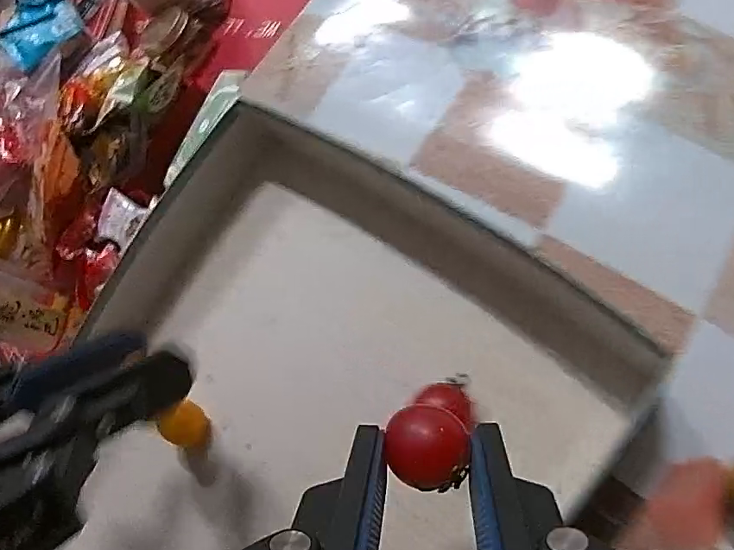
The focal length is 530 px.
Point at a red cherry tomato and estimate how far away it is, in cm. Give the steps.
Location: (425, 439)
Endpoints: (427, 405), (427, 489)
Span in the image = 489 - 405 = 84 px
Actual span ~ 2.0 cm
Depth = focal length * actual span / span in the image = 530 * 2.0 / 84 = 12.6 cm
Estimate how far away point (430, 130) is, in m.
0.222
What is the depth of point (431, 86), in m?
0.228
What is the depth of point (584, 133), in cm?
19.8
